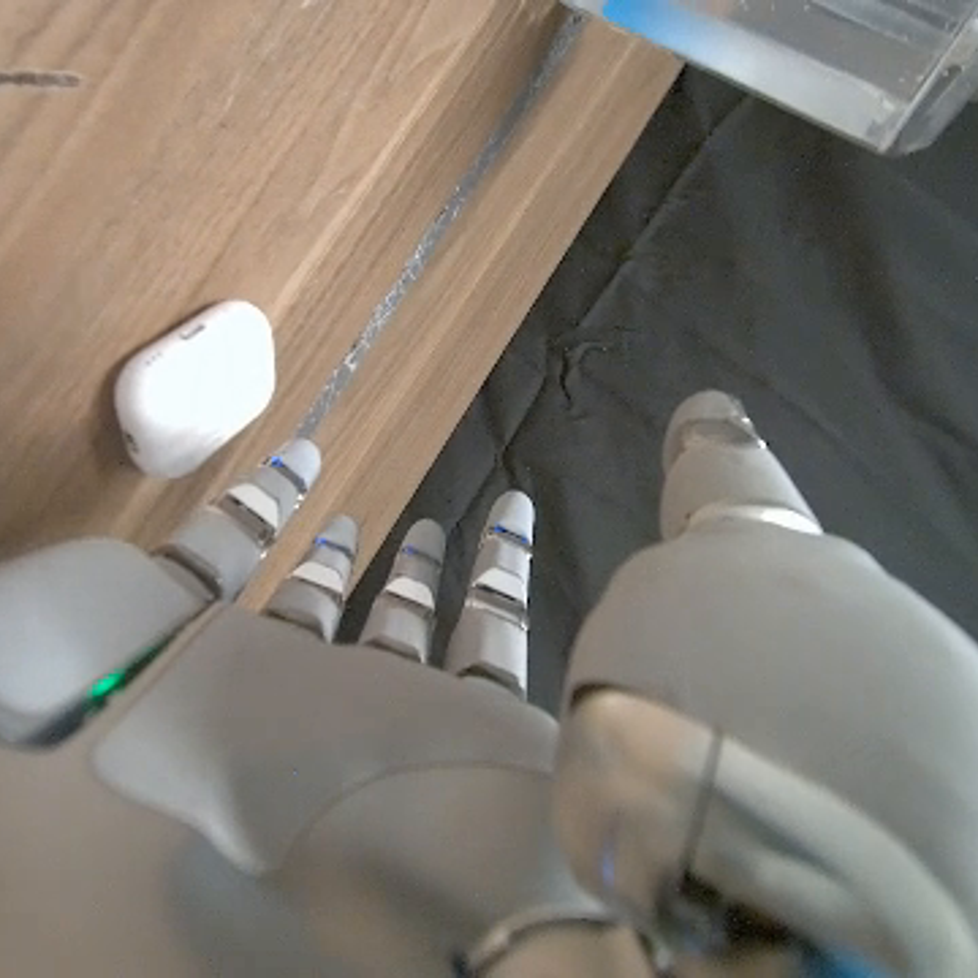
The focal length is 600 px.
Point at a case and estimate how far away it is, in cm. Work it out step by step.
Location: (191, 384)
Edges: (123, 439), (272, 340)
Apparent size = sqrt((272 - 123)**2 + (439 - 340)**2) = 179 px
True size ~ 6.0 cm
Distance = focal length * true size / apparent size = 600 * 6.0 / 179 = 20.1 cm
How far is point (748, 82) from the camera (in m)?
0.276
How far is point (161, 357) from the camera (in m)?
0.190
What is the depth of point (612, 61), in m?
0.447
